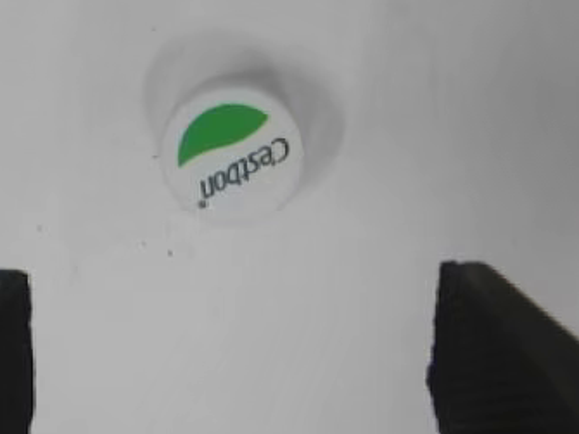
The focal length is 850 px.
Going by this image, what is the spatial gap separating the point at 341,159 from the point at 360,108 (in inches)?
0.47

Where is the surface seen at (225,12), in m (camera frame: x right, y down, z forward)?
(-0.013, -0.042, 0.173)

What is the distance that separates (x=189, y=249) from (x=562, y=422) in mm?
115

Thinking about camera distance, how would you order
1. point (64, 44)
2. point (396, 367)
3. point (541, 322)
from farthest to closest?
point (396, 367)
point (64, 44)
point (541, 322)

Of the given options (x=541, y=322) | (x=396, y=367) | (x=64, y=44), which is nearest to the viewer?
(x=541, y=322)

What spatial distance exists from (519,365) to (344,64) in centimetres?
9.8

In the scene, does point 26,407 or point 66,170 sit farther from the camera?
point 66,170

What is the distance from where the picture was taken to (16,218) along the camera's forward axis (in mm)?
183

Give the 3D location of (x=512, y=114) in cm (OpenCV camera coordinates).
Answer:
(4.8, -2.2, 18.4)

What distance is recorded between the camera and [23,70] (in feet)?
0.570

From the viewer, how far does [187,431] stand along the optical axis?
0.200m

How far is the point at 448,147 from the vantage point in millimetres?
185

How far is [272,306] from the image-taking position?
0.632ft

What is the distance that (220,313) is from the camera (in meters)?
0.192

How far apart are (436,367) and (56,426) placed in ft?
0.357

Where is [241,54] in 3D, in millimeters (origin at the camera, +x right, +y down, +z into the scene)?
(-10, -34, 176)

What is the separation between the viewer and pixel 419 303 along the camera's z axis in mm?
195

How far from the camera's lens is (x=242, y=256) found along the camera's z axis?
18.9 centimetres

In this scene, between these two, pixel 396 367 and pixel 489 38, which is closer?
pixel 489 38

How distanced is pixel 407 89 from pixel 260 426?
8.4 cm

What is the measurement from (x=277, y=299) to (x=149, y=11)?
0.228 feet

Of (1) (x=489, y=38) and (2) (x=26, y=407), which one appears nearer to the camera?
(2) (x=26, y=407)

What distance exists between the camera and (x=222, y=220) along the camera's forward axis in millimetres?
176
